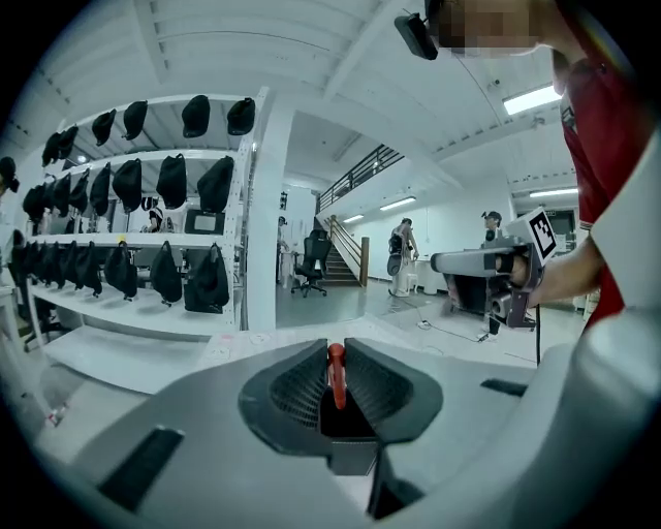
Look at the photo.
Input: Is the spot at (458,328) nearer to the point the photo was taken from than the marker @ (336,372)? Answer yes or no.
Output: no
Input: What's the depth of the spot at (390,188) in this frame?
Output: approximately 374 cm
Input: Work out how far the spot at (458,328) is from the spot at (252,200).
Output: approximately 292 cm
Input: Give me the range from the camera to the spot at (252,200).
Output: approximately 107 cm
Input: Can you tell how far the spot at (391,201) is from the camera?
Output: approximately 435 cm
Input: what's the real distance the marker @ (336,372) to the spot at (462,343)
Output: approximately 220 cm
